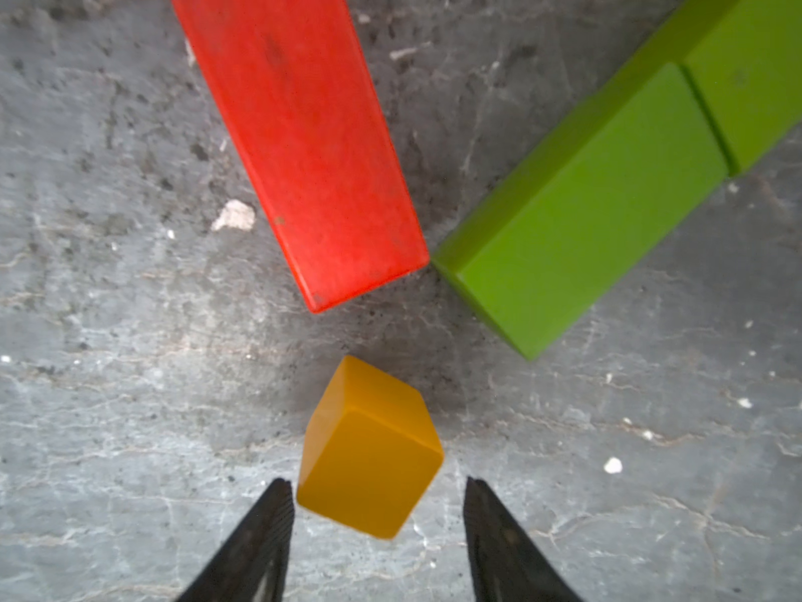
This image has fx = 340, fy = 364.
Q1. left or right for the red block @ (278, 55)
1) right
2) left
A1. 2)

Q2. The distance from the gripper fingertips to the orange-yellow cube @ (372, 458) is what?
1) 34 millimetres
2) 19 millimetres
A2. 2)

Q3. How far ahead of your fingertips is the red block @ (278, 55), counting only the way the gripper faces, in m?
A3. 0.011 metres.

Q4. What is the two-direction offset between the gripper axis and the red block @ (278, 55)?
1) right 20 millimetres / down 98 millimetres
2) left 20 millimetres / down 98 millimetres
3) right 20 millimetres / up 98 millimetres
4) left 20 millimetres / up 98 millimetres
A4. 4)

